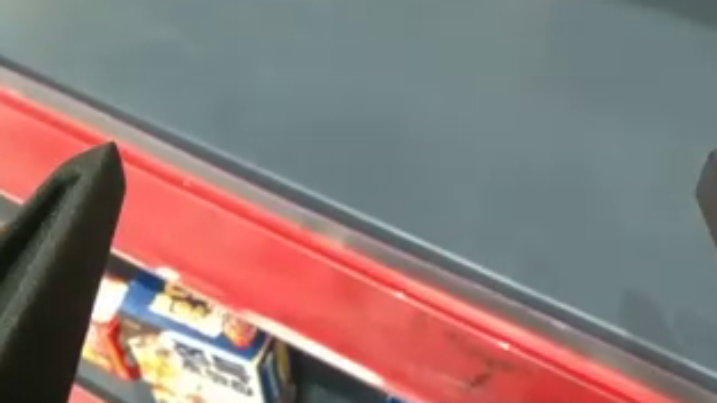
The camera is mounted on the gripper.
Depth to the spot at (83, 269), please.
The camera's distance to the spot at (83, 269) comes out to 10.5 cm.
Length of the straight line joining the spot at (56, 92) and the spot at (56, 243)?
Measured point to point, the spot at (56, 92) and the spot at (56, 243) are 16.3 cm apart.
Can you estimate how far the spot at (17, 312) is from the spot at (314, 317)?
Going straight from the spot at (314, 317) to the spot at (17, 312) covers 14.3 cm.
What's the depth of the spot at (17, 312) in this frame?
In camera coordinates, the spot at (17, 312) has a depth of 8.4 cm.
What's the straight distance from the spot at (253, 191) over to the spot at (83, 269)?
The straight-line distance between the spot at (253, 191) and the spot at (83, 269) is 12.1 cm.
